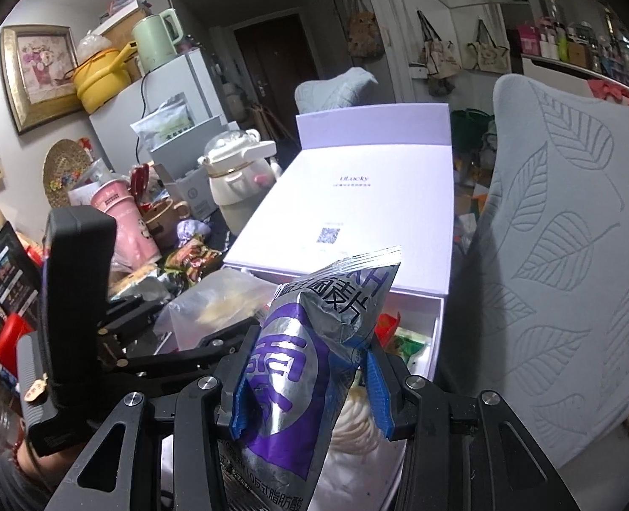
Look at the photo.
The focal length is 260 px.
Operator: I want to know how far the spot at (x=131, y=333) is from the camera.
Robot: 14.4 centimetres
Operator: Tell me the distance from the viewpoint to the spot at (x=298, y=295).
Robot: 10.1 centimetres
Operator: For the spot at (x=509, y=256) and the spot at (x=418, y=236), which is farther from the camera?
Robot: the spot at (x=509, y=256)
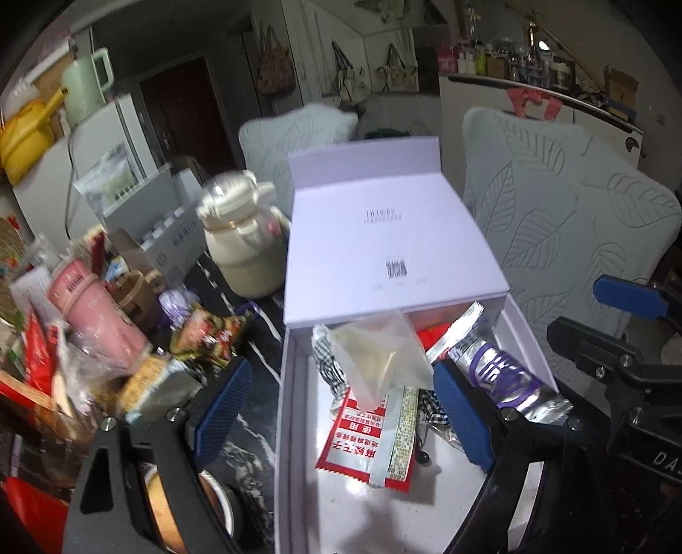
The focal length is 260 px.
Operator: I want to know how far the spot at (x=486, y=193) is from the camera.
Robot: 39.1 centimetres
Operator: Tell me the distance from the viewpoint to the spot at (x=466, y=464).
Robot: 16.7 centimetres
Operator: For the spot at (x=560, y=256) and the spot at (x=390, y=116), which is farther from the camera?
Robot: the spot at (x=390, y=116)
